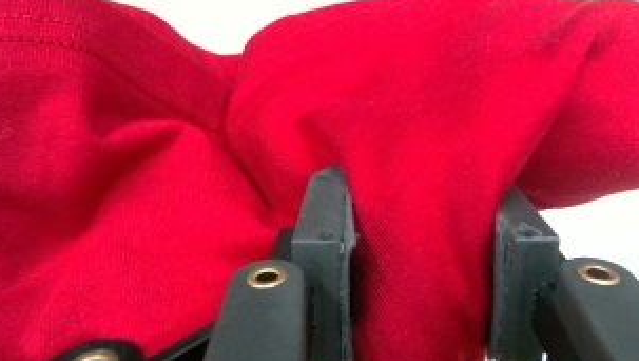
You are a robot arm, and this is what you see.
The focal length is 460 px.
What is the depth value of the spot at pixel (469, 241)? Answer in inches. Tell me briefly. About 3.1 inches from the camera.
Is the distance from the camera to the spot at pixel (275, 13) smaller than the distance from the camera to the spot at pixel (517, 157)? (yes/no) no
Give the 3D distance separating the spot at pixel (471, 277) and the spot at pixel (517, 157). Answer in inches. Tell me briefly. About 0.9 inches apart.
Which is nearer to the camera, would you say: the spot at pixel (205, 22) or the spot at pixel (471, 277)? Tell me briefly. Closer: the spot at pixel (471, 277)
Between the spot at pixel (205, 22) and the spot at pixel (469, 241), how far is it? Answer in inches. Tell me briefly. 10.5 inches
